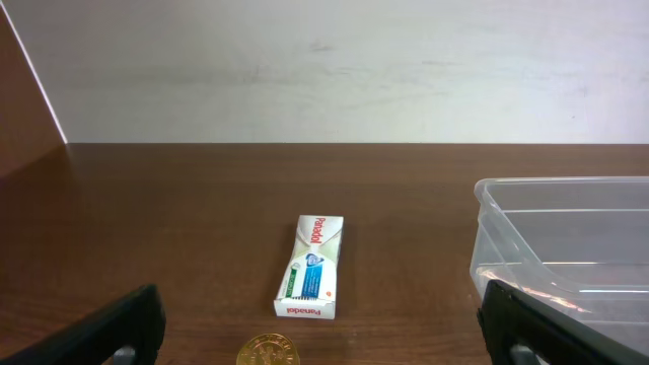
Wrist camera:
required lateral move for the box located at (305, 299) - Left
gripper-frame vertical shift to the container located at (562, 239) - Down: 12 cm
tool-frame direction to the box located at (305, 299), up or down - Down
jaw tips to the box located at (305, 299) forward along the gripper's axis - 13 cm
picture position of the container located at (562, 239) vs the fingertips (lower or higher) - Higher
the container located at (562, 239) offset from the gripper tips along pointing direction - 19 cm
